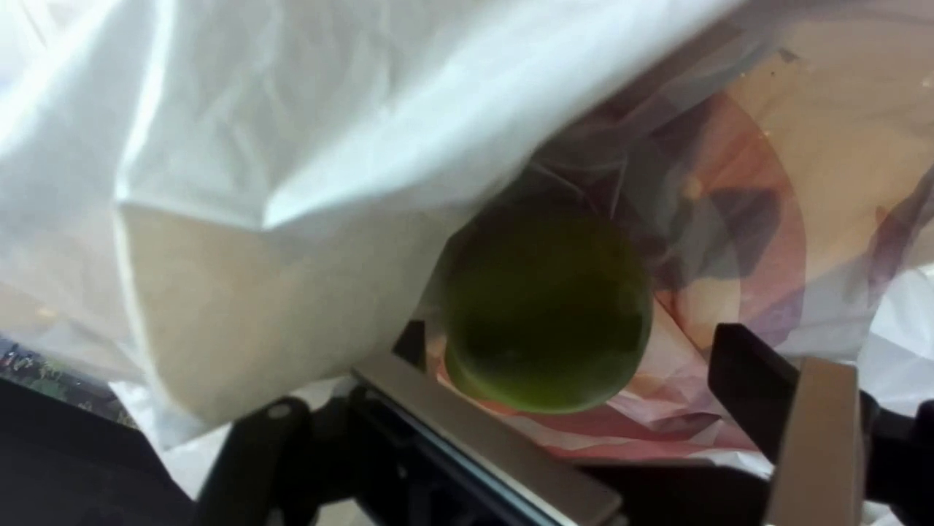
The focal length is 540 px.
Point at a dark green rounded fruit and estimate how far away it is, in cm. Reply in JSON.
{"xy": [547, 313], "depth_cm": 14.4}
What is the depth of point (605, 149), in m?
0.152
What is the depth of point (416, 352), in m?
0.138
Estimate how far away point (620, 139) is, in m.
0.150
